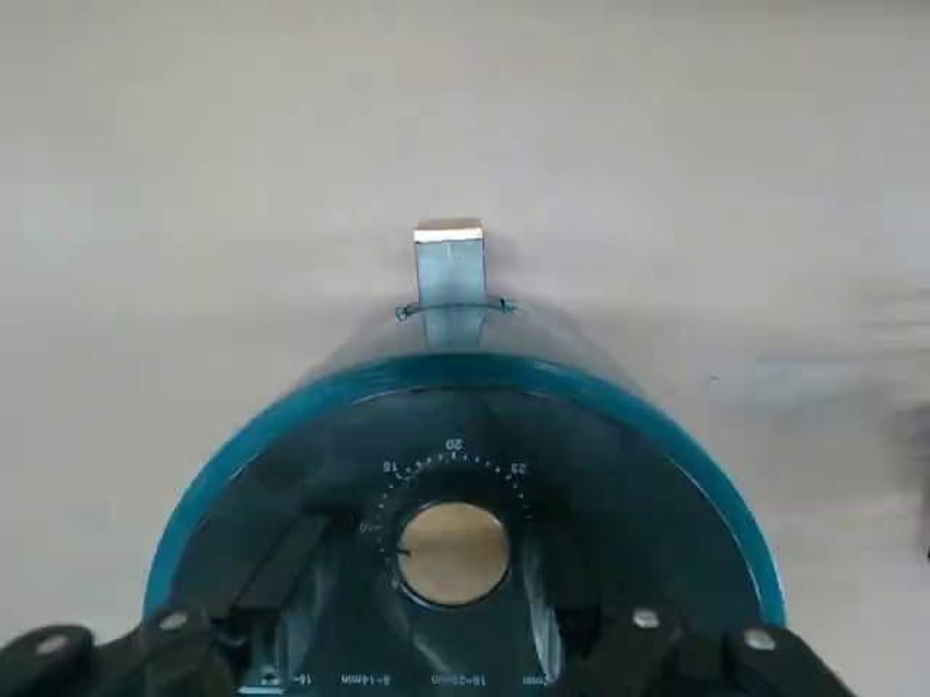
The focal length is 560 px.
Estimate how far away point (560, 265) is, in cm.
41.6
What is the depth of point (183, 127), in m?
0.41
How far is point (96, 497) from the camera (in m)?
0.45
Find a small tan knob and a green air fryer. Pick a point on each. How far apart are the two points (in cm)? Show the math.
Small tan knob: pixel (454, 555), depth ≈ 15.1 cm
Green air fryer: pixel (467, 482), depth ≈ 16.2 cm
Difference in the image plane ≈ 1.7 cm
Depth difference = 16.2 − 15.1 = 1.1 cm
Distance = √(difference in the image plane² + depth difference²) = √(1.7² + 1.1²) = 2.0 cm
